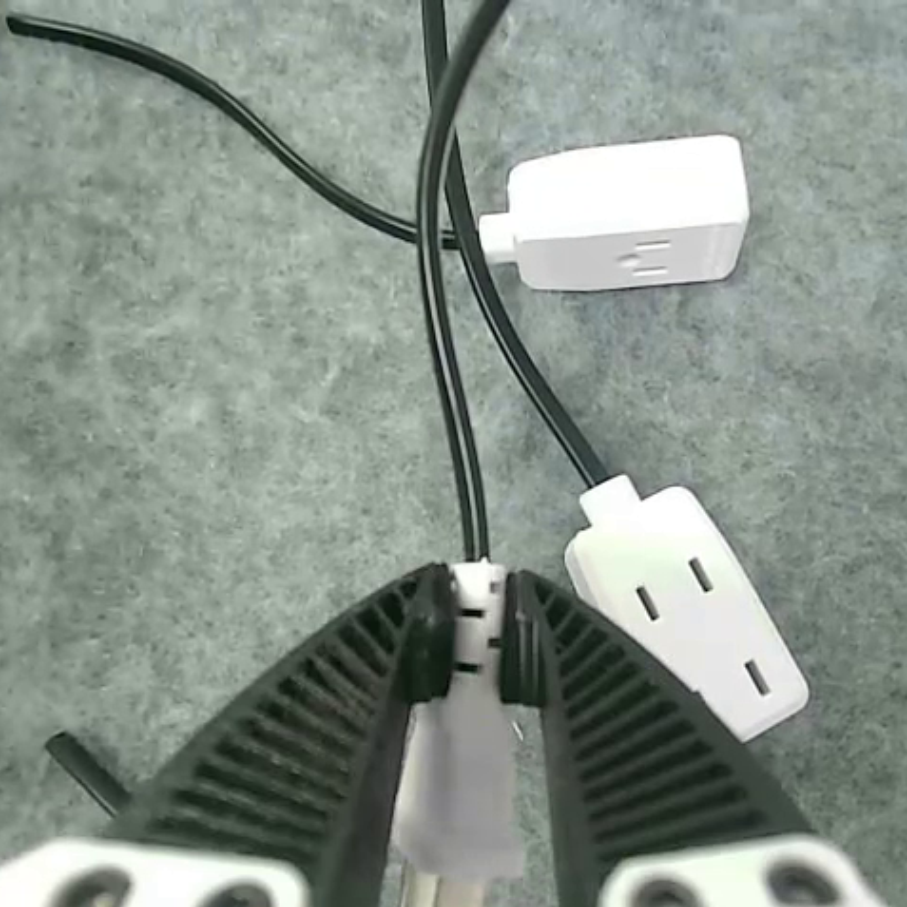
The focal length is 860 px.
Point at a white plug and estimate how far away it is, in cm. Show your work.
Position in the image: (651, 561)
Endpoints: (597, 485), (762, 732)
Span in pixels = sqrt((762 - 597)^2 + (732 - 485)^2) = 297 px
Physical span ≈ 5.7 cm
Depth = focal length * physical span / span in pixels = 860 * 5.7 / 297 = 16.5 cm
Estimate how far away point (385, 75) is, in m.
0.216
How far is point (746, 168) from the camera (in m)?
0.216
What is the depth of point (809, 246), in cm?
21.1
